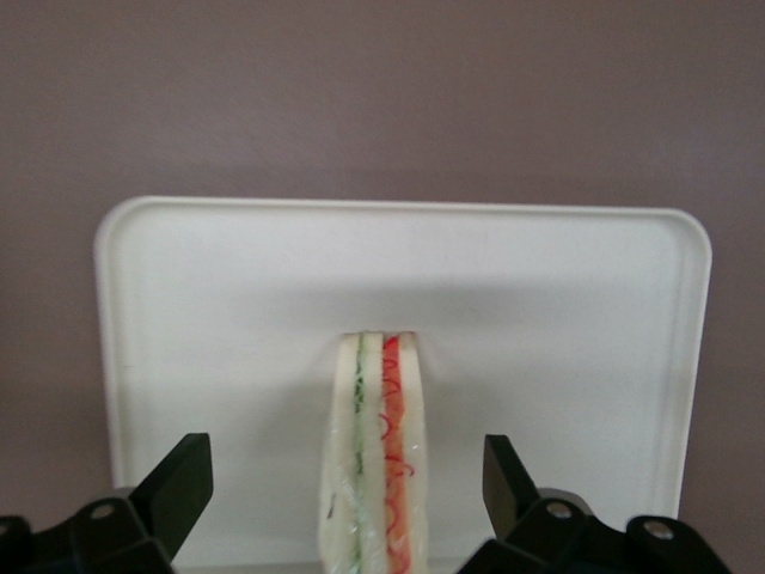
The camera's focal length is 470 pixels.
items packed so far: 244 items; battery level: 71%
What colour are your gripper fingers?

Black

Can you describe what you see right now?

A wedge-shaped sandwich with green and red fillings sits on a white rectangular tray on a brownish surface, with my two black gripper fingers on either side of it.

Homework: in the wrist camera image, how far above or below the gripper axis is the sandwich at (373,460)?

down by 1.5 inches

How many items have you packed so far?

244 items

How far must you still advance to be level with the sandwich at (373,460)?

approx. 2.1 inches

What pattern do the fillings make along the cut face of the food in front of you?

Lengthwise stripes

